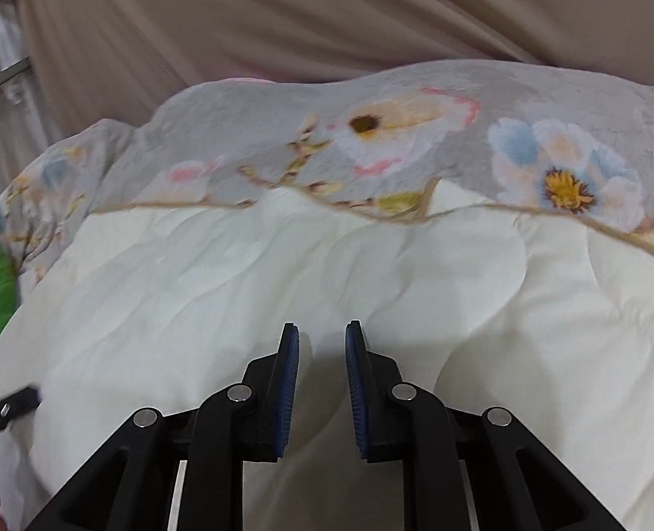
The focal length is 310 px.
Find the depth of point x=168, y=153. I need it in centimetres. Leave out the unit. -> 44.7
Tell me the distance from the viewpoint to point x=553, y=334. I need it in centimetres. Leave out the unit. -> 9.2
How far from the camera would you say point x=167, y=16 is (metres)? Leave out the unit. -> 0.368
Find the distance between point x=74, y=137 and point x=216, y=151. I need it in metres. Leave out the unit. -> 0.458
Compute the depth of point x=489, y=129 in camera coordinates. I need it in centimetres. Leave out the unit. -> 26.1
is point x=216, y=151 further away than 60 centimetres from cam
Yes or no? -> no
